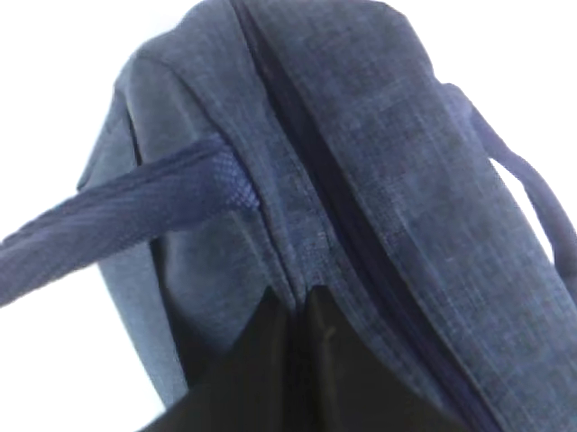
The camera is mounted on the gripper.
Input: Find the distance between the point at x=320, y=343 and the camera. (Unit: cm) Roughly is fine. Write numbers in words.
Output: nine centimetres
